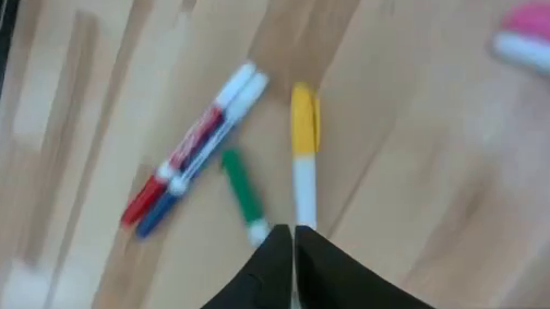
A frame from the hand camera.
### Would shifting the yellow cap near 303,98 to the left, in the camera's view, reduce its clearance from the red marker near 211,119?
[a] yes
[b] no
[a] yes

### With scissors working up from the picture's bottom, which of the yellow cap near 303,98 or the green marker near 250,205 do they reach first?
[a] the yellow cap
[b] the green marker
[b] the green marker

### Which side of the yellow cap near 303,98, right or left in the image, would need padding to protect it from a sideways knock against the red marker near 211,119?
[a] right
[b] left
[b] left

